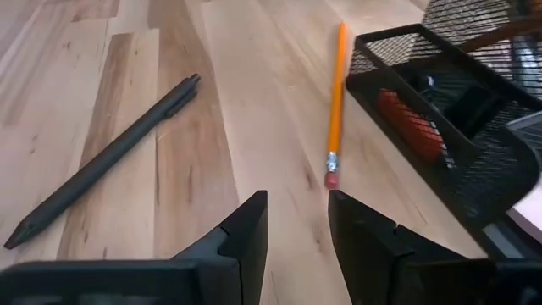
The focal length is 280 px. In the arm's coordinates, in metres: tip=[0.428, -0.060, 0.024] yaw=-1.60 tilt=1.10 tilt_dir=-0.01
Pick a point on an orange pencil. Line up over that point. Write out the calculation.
Orange pencil: at (335, 118)
Spot straight below the gripper: (301, 234)
Offset right in the picture ≈ 0.027 m
Offset up in the picture ≈ 0.078 m
Picture right, in the arm's axes = (cos(yaw), sin(yaw)) = (cos(-1.60), sin(-1.60)) = (-0.029, -1.000)
Picture up, in the arm's axes = (-sin(yaw), cos(yaw)) = (1.000, -0.029)
Move = offset right × picture right + offset up × picture up = 0.027 × (-0.029, -1.000) + 0.078 × (1.000, -0.029) = (0.077, -0.029) m
Goal = tip + move = (0.428, -0.060) + (0.077, -0.029) = (0.505, -0.089) m
Length of the move = √(0.077² + (-0.029)²) = 0.082 m
Already lined up (within 0.02 m)? 0.082 ≥ 0.02, so no
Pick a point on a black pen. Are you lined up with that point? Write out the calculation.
Black pen: at (52, 207)
Spot straight below the gripper: (301, 234)
Offset right in the picture ≈ -0.124 m
Offset up in the picture ≈ 0.011 m
Picture right, in the arm's axes = (cos(yaw), sin(yaw)) = (cos(-1.60), sin(-1.60)) = (-0.029, -1.000)
Picture up, in the arm's axes = (-sin(yaw), cos(yaw)) = (1.000, -0.029)
Move = offset right × picture right + offset up × picture up = -0.124 × (-0.029, -1.000) + 0.011 × (1.000, -0.029) = (0.015, 0.124) m
Goal = tip + move = (0.428, -0.060) + (0.015, 0.124) = (0.443, 0.064) m
Length of the move = √(0.015² + 0.124²) = 0.125 m
Lined up (within 0.02 m)? 0.125 ≥ 0.02, so no
